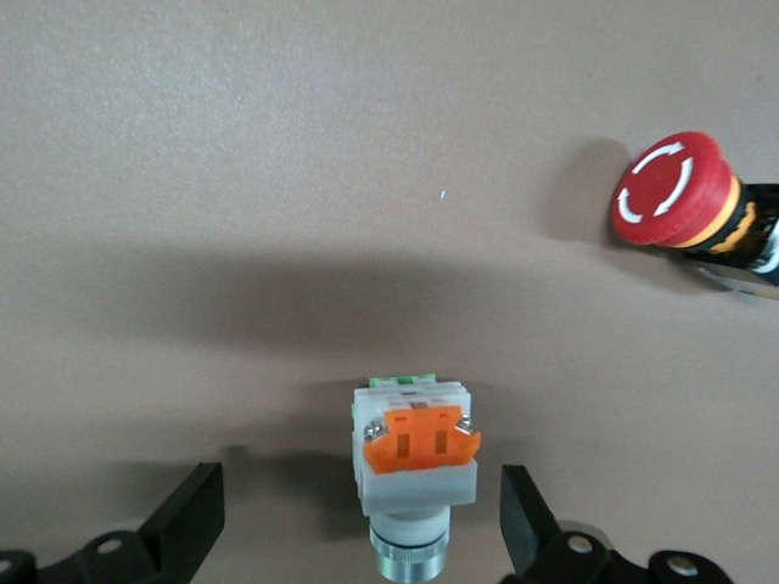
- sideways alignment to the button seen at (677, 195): Right by 9.6 centimetres.
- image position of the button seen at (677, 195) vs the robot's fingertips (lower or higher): Higher.
